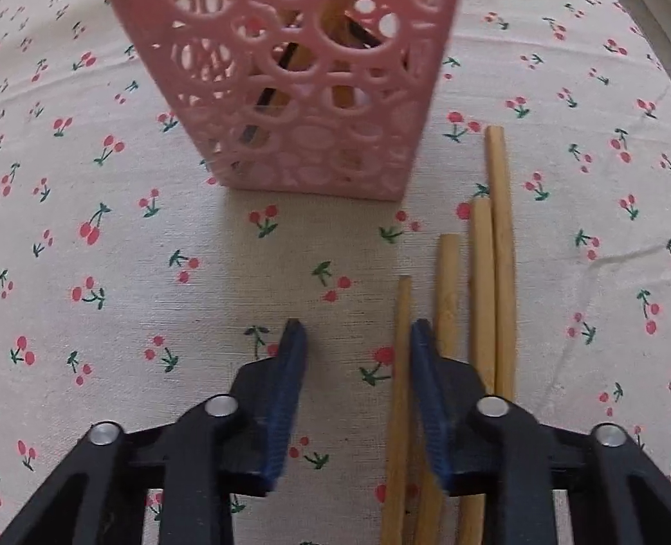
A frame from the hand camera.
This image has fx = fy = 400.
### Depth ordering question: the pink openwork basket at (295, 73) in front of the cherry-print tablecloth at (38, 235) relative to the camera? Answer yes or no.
Yes.

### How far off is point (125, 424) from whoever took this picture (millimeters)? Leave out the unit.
121

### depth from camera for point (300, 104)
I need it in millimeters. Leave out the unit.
92

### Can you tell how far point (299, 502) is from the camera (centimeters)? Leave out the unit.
11

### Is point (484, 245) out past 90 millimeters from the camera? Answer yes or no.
Yes.

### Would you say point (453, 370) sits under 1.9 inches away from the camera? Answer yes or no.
No.

